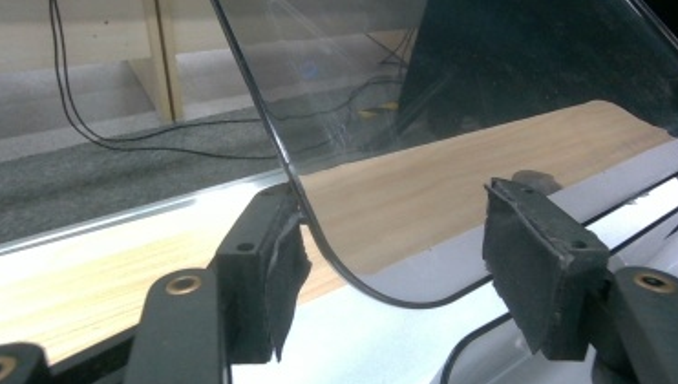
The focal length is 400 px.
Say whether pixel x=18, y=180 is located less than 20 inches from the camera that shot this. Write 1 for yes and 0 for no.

0

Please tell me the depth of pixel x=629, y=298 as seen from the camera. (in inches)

2.4 inches, roughly.

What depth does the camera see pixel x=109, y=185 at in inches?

Its depth is about 43.9 inches.

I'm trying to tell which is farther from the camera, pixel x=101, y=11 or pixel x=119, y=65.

The farther one is pixel x=119, y=65.

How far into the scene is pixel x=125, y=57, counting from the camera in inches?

I'd estimate 44.3 inches.

